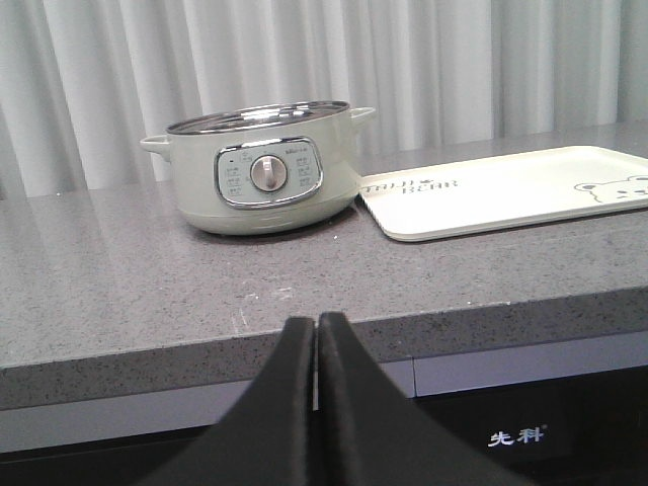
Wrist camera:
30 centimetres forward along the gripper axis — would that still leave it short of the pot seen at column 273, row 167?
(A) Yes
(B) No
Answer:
A
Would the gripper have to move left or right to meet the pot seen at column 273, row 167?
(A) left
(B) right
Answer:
A
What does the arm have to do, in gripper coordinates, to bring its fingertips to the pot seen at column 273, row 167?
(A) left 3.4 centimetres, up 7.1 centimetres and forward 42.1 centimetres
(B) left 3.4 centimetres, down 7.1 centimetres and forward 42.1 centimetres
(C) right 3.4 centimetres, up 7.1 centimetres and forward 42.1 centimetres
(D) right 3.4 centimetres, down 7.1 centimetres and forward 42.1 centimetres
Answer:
B
